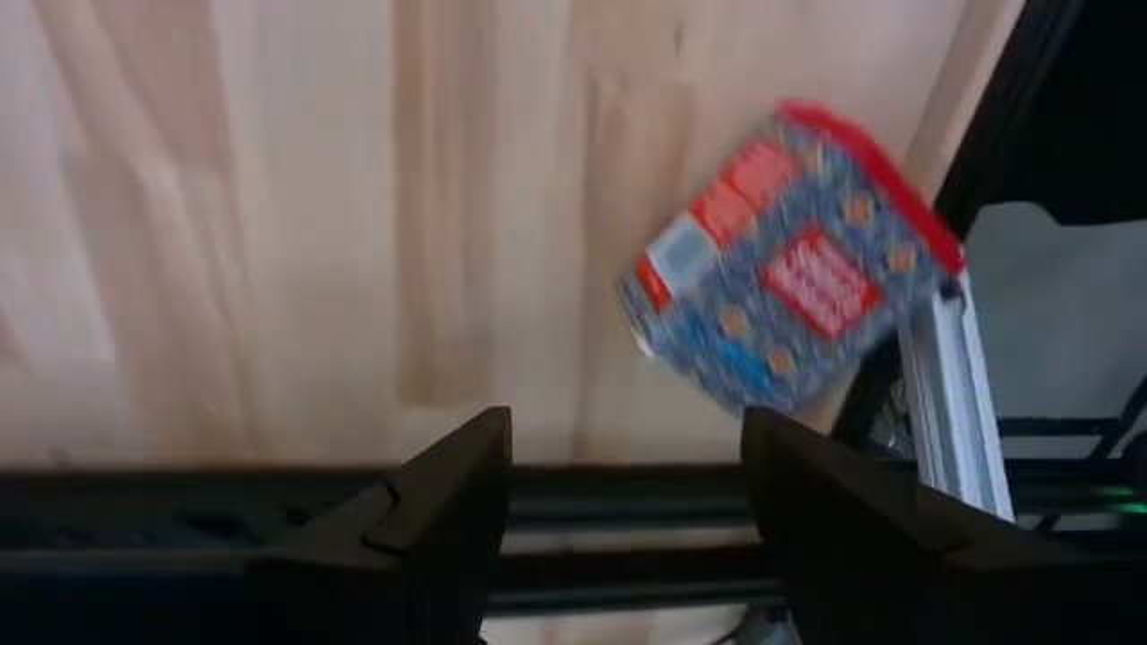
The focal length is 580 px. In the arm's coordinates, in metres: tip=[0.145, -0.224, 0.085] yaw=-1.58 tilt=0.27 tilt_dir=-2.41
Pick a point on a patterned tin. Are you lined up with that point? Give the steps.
Patterned tin: at (789, 269)
Spot straight below the gripper: (555, 235)
Offset right in the image ≈ 0.060 m
Offset up in the image ≈ 0.003 m
Image right, in the arm's axes = (cos(yaw), sin(yaw)) = (cos(-1.58), sin(-1.58)) = (-0.009, -1.000)
Image up, in the arm's axes = (-sin(yaw), cos(yaw)) = (1.000, -0.009)
Move = offset right · image right + offset up · image up = 0.060 · (-0.009, -1.000) + 0.003 · (1.000, -0.009) = (0.002, -0.060) m
Goal = tip + move = (0.145, -0.224) + (0.002, -0.060) = (0.147, -0.284) m
Distance to move = √(0.002² + (-0.060)²) = 0.060 m
Lined up (within 0.02 m)? 0.060 ≥ 0.02, so no
